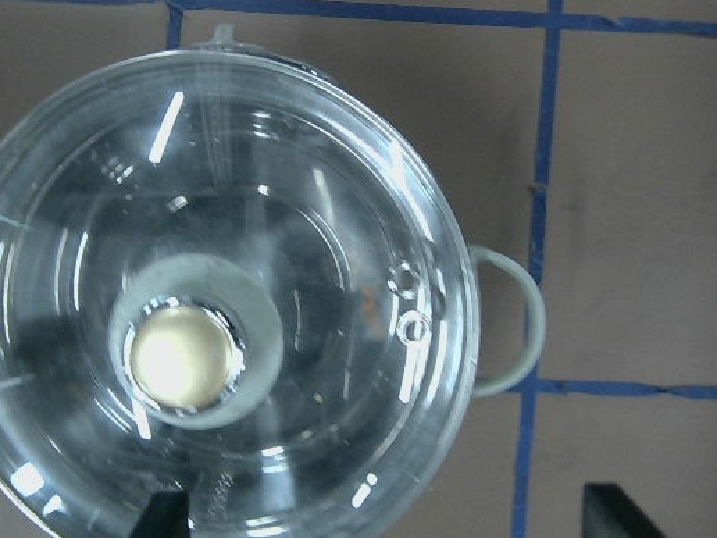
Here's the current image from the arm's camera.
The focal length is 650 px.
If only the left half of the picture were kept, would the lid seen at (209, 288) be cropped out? no
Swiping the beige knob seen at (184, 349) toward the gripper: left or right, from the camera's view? right
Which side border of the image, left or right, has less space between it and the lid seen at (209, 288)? left
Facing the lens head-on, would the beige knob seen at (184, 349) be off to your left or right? right
